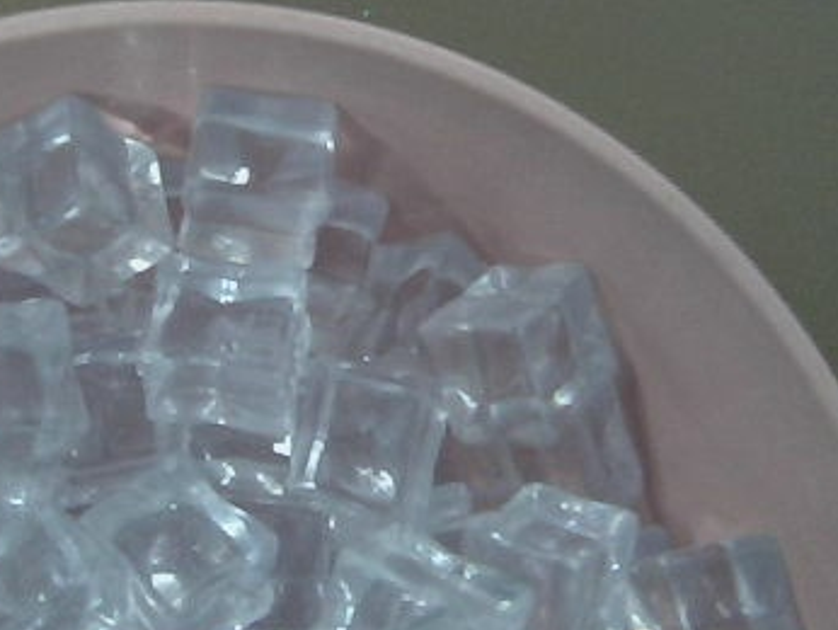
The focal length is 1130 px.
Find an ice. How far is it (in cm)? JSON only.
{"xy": [73, 209], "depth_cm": 17.7}
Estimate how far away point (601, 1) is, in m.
0.267
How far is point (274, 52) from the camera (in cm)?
16.3
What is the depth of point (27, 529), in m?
0.176
